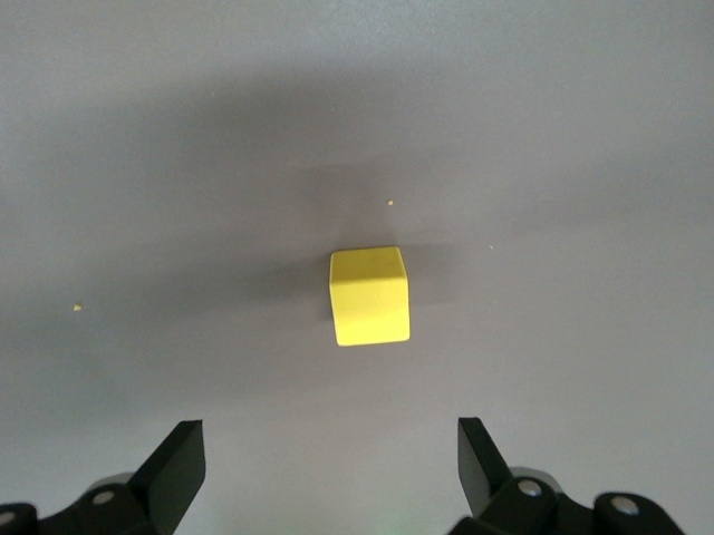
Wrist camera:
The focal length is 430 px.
Please work out how wide the block at (370, 295) is. I need it in m.
=> about 0.050m
